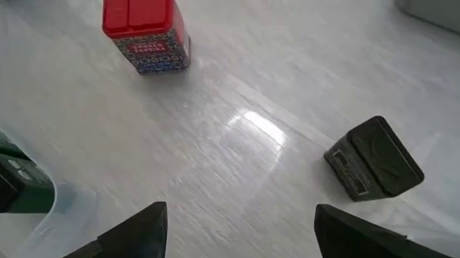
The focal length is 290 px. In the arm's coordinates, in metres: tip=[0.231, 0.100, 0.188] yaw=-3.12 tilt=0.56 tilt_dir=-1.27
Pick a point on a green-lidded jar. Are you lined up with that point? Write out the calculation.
Green-lidded jar: pixel (6, 179)
Where the gripper would land: (260, 216)
Gap right in the image: about -0.210 m
Gap up in the image: about 0.030 m
Image right, in the arm's axes = (cos(yaw), sin(yaw)) = (cos(-3.12), sin(-3.12)) = (-1.000, -0.022)
Image up, in the arm's axes = (-sin(yaw), cos(yaw)) = (0.022, -1.000)
Move = gap right * image right + gap up * image up = -0.210 * (-1.000, -0.022) + 0.030 * (0.022, -1.000) = (0.211, -0.025) m
New position = tip + move = (0.231, 0.100) + (0.211, -0.025) = (0.442, 0.075) m
Length of the move = sqrt(0.211^2 + (-0.025)^2) = 0.212 m
Lined up (within 0.02 m)? 0.212 >= 0.02, so no
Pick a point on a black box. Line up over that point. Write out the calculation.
Black box: pixel (376, 167)
Where the gripper would land: (260, 216)
Gap right in the image: about 0.087 m
Gap up in the image: about 0.035 m
Image right, in the arm's axes = (cos(yaw), sin(yaw)) = (cos(-3.12), sin(-3.12)) = (-1.000, -0.022)
Image up, in the arm's axes = (-sin(yaw), cos(yaw)) = (0.022, -1.000)
Move = gap right * image right + gap up * image up = 0.087 * (-1.000, -0.022) + 0.035 * (0.022, -1.000) = (-0.086, -0.037) m
New position = tip + move = (0.231, 0.100) + (-0.086, -0.037) = (0.145, 0.063) m
Length of the move = sqrt((-0.086)^2 + (-0.037)^2) = 0.094 m
Lined up before moving (within 0.02 m)? 0.094 >= 0.02, so no
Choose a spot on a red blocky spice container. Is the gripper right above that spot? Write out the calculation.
Red blocky spice container: pixel (143, 26)
Where the gripper would land: (260, 216)
Gap right in the image: about -0.094 m
Gap up in the image: about 0.164 m
Image right, in the arm's axes = (cos(yaw), sin(yaw)) = (cos(-3.12), sin(-3.12)) = (-1.000, -0.022)
Image up, in the arm's axes = (-sin(yaw), cos(yaw)) = (0.022, -1.000)
Move = gap right * image right + gap up * image up = -0.094 * (-1.000, -0.022) + 0.164 * (0.022, -1.000) = (0.098, -0.162) m
New position = tip + move = (0.231, 0.100) + (0.098, -0.162) = (0.329, -0.062) m
Length of the move = sqrt(0.098^2 + (-0.162)^2) = 0.189 m
Lined up (within 0.02 m)? 0.189 >= 0.02, so no
